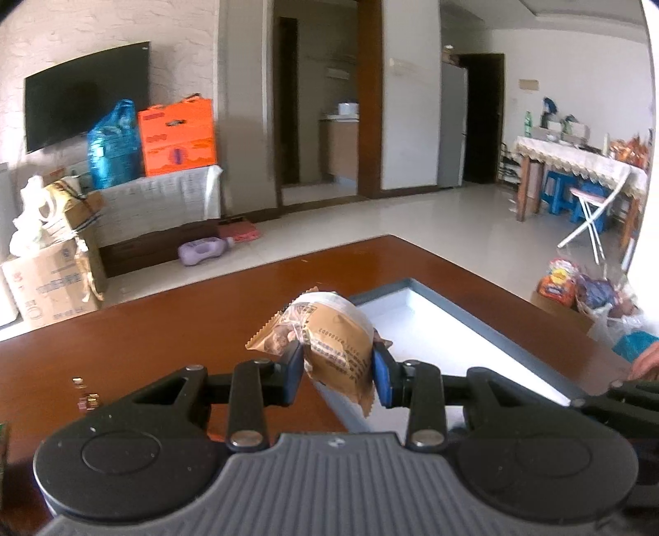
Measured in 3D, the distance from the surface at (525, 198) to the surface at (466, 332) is 2.60 m.
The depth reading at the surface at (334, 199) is 2.82 m.
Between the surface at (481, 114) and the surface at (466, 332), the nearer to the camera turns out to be the surface at (466, 332).
